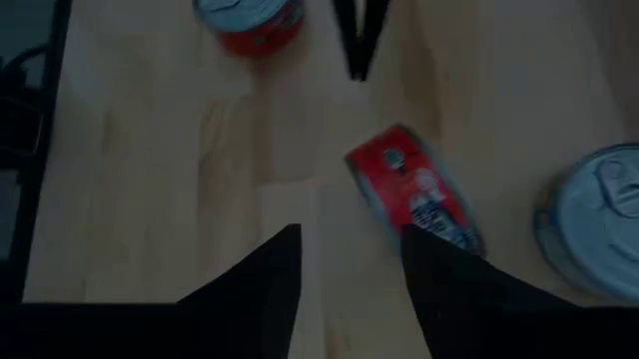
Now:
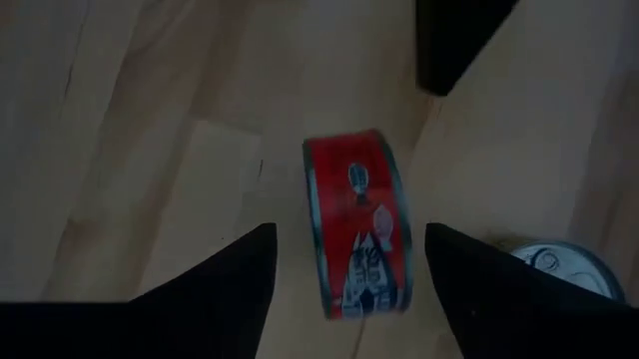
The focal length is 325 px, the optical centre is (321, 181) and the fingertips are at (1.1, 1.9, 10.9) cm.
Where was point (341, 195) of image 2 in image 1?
[385, 175]
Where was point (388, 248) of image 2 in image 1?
[440, 198]
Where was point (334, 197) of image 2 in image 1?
[381, 179]
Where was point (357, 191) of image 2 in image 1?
[396, 167]
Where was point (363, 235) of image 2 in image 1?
[415, 197]
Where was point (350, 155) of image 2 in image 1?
[382, 146]
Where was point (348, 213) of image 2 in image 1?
[396, 186]
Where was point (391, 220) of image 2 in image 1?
[432, 174]
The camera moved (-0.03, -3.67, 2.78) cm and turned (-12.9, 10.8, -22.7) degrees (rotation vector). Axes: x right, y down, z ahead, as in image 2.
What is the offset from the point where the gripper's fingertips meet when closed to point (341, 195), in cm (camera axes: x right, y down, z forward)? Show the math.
Same point in image 1: (385, 175)
Lens distortion: small
With the camera's turn undone = (385, 175) rotated by (12.9, -10.8, 22.7) degrees = (337, 116)
Disparity in y = 116 - 195 = -79 px
Pixels from centre = 116 - 181 = -65 px
Depth = (focal length · move down - pixels from centre · move ahead) / disparity = (325 · (-3.67) - (-65) · 2.78) / (-79) = (-1192.75 - (-180.7)) / (-79) = -1012.05 / (-79) = 12.8 cm
Right of the camera = (x - centre x) · depth / focal length = (341 - 321) · 12.8 / 325 = 0.8 cm
Down from the camera = (y - centre y) · depth / focal length = (195 - 181) · 12.8 / 325 = 0.6 cm
From the fingertips = (right, down, depth) - fingertips = (0.8, 0.6, 12.8) - (1.1, 1.9, 10.9) = (-0.3, -1.3, 1.9) cm
Would the fingertips close on that exact spot? no
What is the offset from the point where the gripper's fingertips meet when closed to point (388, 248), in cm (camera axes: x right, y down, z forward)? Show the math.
Same point in image 1: (440, 198)
Lens distortion: small
With the camera's turn undone = (440, 198) rotated by (12.9, -10.8, 22.7) degrees = (375, 158)
Disparity in y = 158 - 248 = -90 px
Pixels from centre = 158 - 181 = -23 px
Depth = (focal length · move down - pixels from centre · move ahead) / disparity = (325 · (-3.67) - (-23) · 2.78) / (-90) = (-1192.75 - (-63.94)) / (-90) = -1128.81 / (-90) = 12.5 cm
Right of the camera = (x - centre x) · depth / focal length = (388 - 321) · 12.5 / 325 = 2.6 cm
Down from the camera = (y - centre y) · depth / focal length = (248 - 181) · 12.5 / 325 = 2.6 cm
From the fingertips = (right, down, depth) - fingertips = (2.6, 2.6, 12.5) - (1.1, 1.9, 10.9) = (1.5, 0.7, 1.6) cm
Would the fingertips close on that exact spot? maybe
